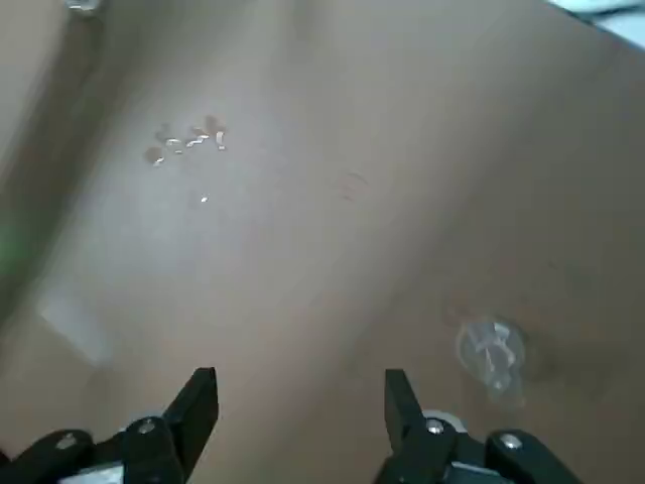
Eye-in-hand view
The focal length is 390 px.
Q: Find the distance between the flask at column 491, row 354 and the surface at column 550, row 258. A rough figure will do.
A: 15 cm
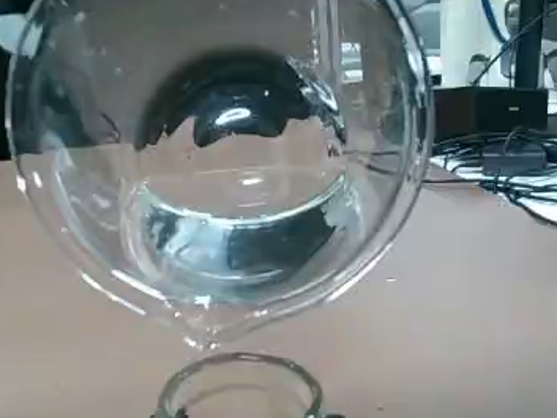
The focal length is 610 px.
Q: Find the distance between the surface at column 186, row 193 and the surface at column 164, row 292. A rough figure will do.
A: 3 cm
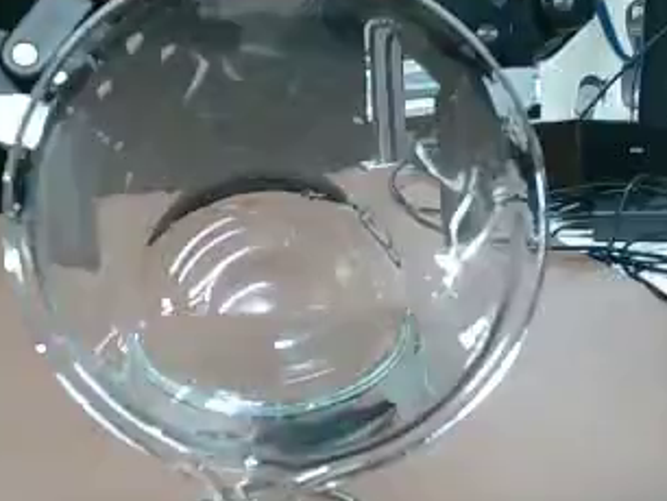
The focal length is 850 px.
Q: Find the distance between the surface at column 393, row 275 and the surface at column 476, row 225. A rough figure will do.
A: 2 cm
